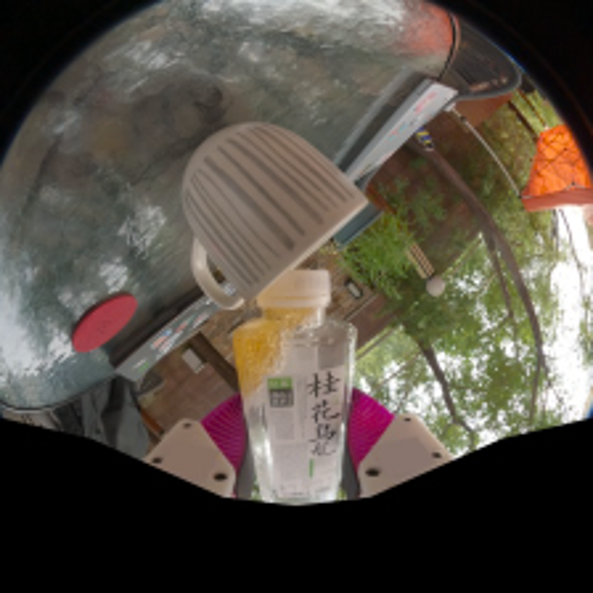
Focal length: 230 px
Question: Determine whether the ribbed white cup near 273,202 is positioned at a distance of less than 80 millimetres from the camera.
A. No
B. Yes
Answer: A

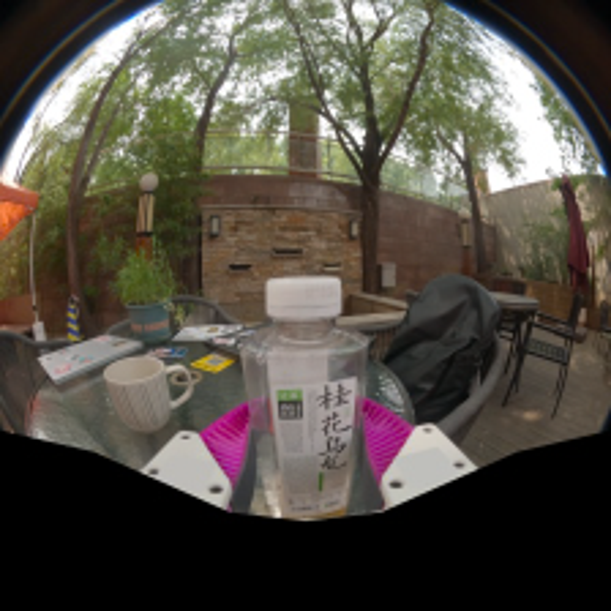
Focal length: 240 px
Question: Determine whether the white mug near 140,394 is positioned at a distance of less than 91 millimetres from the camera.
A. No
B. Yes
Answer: A

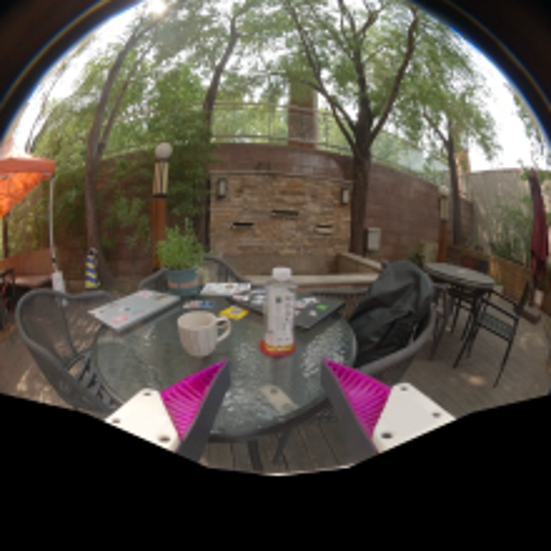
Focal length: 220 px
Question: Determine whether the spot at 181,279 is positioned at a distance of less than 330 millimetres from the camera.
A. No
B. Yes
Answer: A

